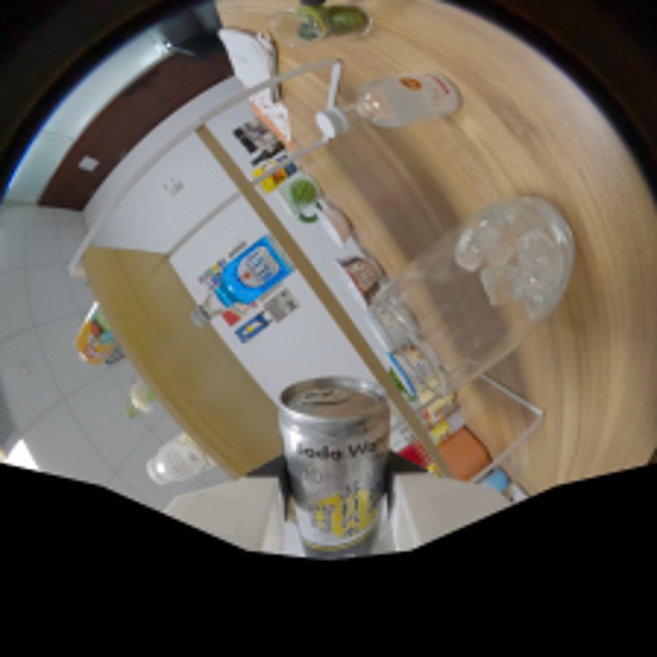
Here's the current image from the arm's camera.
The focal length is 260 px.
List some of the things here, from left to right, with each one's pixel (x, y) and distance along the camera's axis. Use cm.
- white plastic bottle: [177, 461], 21.8 cm
- clear glass cup: [209, 309], 20.5 cm
- blue bottle: [262, 265], 18.6 cm
- clear glass cup: [488, 283], 9.0 cm

